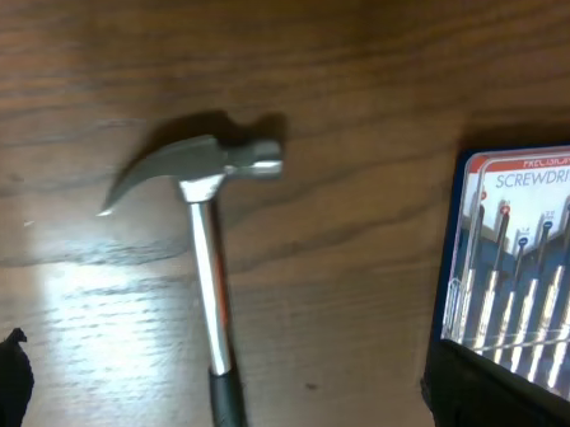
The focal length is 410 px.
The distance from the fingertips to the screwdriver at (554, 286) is 16.9 centimetres.
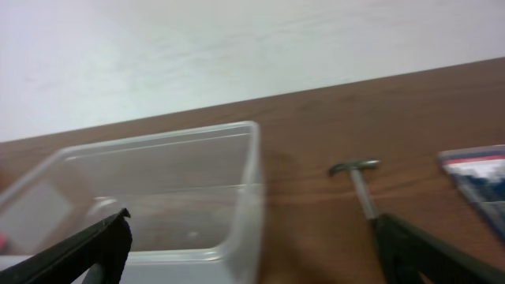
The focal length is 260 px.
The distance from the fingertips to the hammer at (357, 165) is 29.3 centimetres.
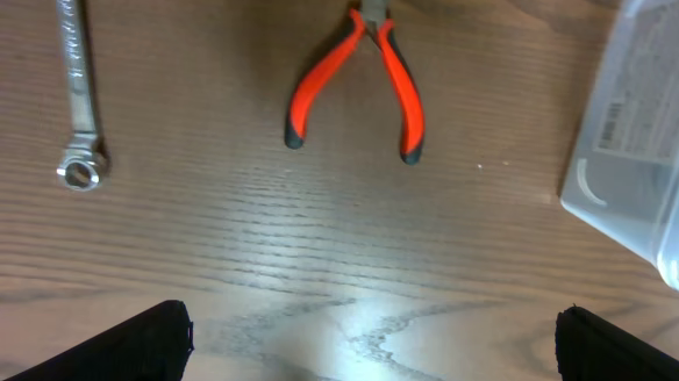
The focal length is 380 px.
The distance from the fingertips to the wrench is 19.6 centimetres.
